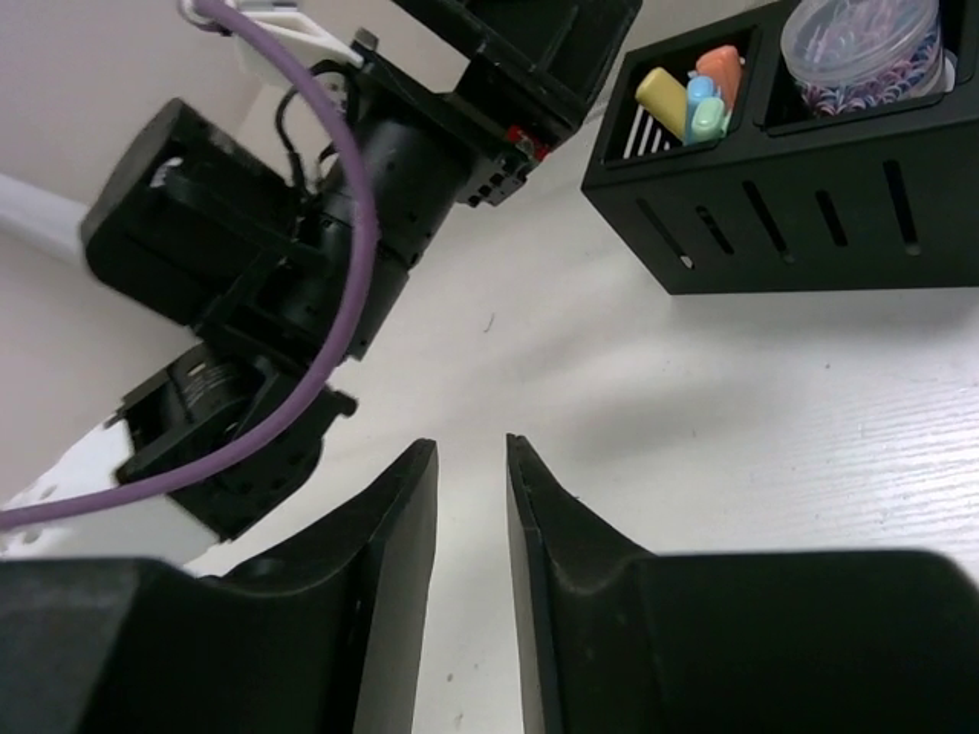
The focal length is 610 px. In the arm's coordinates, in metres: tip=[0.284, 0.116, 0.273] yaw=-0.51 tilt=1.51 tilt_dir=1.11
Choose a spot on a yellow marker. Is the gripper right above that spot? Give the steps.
Yellow marker: at (661, 92)
Going straight down, the gripper lands at: (792, 629)
Error right in the picture: about 0.045 m, after correcting for the viewing angle (in raw pixels, the point is left of the landing spot)
Error up in the picture: about 0.275 m
Picture right, in the arm's axes = (cos(yaw), sin(yaw)) = (cos(-0.51), sin(-0.51)) = (0.873, -0.488)
Picture up, in the arm's axes = (-sin(yaw), cos(yaw)) = (0.488, 0.873)
Move = error right * picture right + error up * picture up = 0.045 * (0.873, -0.488) + 0.275 * (0.488, 0.873) = (0.173, 0.218) m
Goal = tip + move = (0.284, 0.116) + (0.173, 0.218) = (0.457, 0.334) m
Distance to move = sqrt(0.173^2 + 0.218^2) = 0.278 m
Lined up (within 0.02 m)? 0.278 >= 0.02, so no
